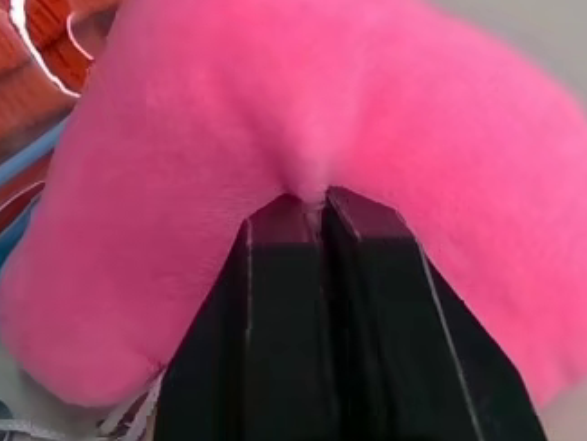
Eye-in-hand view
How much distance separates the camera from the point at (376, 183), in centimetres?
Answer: About 9.7 centimetres.
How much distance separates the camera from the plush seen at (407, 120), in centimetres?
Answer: About 9.8 centimetres.
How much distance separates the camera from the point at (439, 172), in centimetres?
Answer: About 10.0 centimetres.
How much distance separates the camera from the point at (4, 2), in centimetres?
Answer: About 14.2 centimetres.
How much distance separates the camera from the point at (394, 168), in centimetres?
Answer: About 9.8 centimetres.
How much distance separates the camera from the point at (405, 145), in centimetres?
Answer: About 9.8 centimetres.
